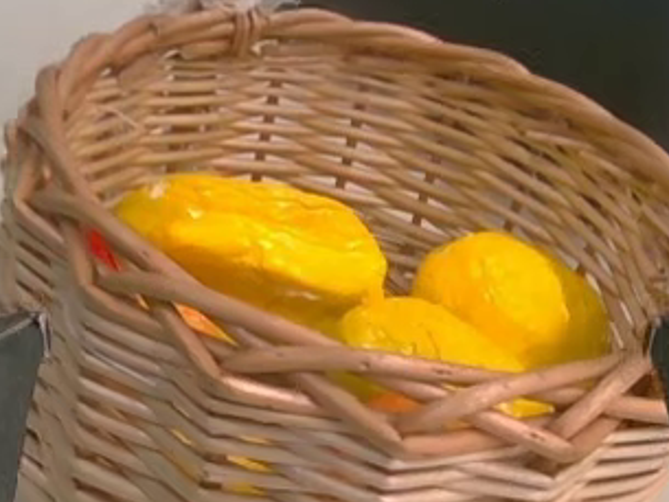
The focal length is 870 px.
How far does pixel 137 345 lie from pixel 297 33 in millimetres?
165

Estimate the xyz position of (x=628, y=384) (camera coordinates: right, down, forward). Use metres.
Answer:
(0.052, 0.024, 0.155)

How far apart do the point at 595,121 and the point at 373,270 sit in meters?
0.080

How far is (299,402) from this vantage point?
5.58 inches

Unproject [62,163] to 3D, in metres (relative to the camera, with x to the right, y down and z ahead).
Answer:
(-0.053, -0.017, 0.167)

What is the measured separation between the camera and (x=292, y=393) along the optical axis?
5.58 inches

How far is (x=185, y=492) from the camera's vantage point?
0.517 feet

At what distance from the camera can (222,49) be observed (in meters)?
0.280

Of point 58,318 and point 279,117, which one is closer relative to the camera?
point 58,318

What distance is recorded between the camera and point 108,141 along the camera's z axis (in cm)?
25.1

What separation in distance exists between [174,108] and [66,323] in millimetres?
130

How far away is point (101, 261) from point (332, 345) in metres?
0.046

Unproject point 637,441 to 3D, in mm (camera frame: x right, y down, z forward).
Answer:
(55, 35, 159)

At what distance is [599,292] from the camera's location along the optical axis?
274 millimetres

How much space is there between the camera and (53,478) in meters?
0.181

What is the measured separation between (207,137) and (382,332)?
0.100 meters

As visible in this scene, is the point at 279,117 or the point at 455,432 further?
the point at 279,117

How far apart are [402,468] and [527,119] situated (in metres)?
0.176

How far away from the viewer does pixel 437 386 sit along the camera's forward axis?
0.462 feet

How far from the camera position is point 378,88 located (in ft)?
1.012

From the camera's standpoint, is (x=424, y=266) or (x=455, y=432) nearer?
(x=455, y=432)
